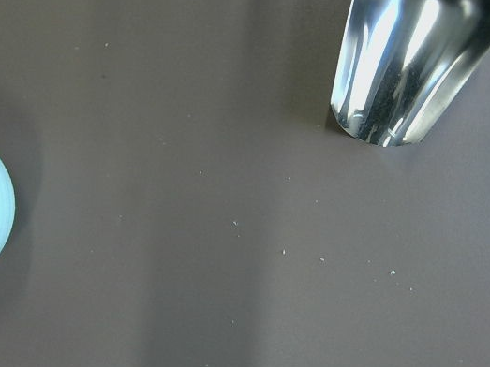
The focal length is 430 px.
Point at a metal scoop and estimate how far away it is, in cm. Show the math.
Pixel: (430, 12)
Opposite edges: (345, 27), (481, 57)
Size in pixels = √((481 - 345)² + (57 - 27)²) = 139 px
Real size ≈ 9.0 cm
Depth = focal length · real size / size in pixels = 430 · 9.0 / 139 = 27.8 cm
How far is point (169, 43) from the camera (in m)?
0.329
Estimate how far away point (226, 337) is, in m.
0.328
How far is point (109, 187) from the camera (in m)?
0.335
